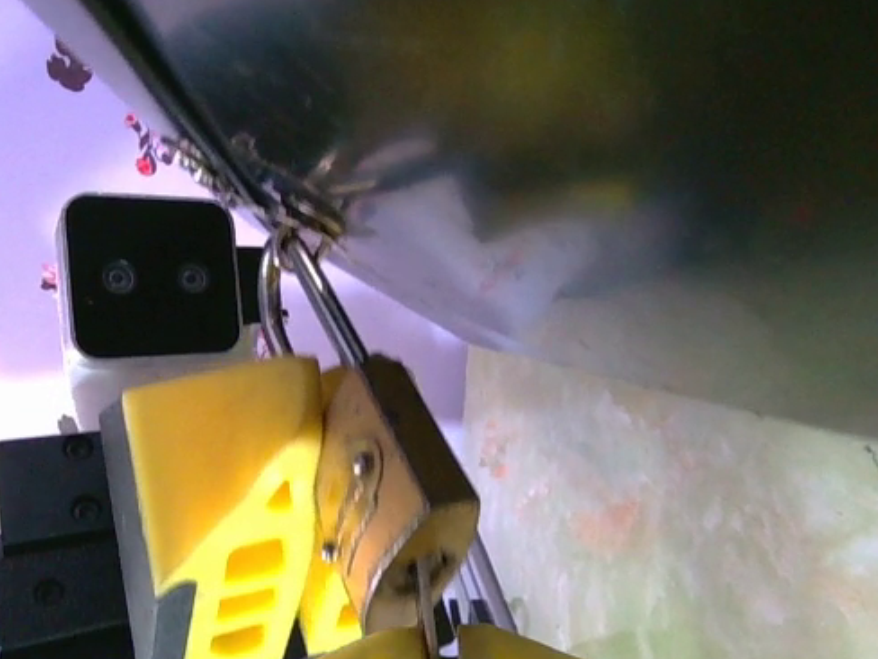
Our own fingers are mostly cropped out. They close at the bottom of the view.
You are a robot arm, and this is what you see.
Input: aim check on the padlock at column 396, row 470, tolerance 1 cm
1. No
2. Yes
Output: 1
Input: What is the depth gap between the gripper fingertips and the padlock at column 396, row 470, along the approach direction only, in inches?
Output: 0.2 in.
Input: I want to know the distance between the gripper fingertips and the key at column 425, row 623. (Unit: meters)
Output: 0.008 m.
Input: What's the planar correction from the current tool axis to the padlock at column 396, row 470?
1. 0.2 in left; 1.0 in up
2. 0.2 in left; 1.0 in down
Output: 1
